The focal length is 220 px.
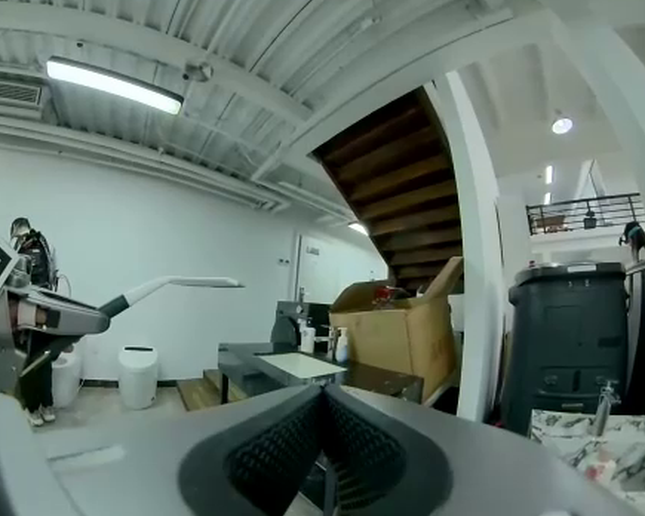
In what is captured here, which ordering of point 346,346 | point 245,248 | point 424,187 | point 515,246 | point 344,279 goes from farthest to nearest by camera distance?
1. point 344,279
2. point 245,248
3. point 424,187
4. point 515,246
5. point 346,346

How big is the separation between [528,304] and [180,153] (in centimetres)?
354.0

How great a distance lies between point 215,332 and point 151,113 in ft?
8.573

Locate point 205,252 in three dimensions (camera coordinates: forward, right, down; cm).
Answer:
(272.6, -151.7, -8.5)

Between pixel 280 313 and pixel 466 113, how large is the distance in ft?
7.524

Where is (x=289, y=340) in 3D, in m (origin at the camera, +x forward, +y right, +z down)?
(1.784, -0.275, 0.686)

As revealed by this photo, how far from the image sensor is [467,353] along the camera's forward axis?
86.3cm

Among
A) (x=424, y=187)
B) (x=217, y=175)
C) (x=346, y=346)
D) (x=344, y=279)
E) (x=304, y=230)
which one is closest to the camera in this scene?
(x=346, y=346)

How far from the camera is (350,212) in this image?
11.723 ft

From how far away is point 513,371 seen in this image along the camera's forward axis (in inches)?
30.88

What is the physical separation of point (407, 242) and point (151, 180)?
10.781ft

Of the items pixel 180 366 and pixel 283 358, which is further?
pixel 180 366

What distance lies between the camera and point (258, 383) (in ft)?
2.668

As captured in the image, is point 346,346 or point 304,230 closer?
point 346,346

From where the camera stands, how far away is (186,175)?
7.854 ft

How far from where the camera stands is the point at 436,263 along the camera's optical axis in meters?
2.683

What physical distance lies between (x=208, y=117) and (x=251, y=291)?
219.8cm

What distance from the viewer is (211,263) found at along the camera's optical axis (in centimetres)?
275.9

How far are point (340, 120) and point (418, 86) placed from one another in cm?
69.3

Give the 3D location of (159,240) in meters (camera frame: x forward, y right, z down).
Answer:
(2.364, -1.956, -0.235)

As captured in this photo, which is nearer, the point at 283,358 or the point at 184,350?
the point at 283,358

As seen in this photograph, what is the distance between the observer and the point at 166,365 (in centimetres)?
212.0

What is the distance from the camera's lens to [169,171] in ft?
7.680
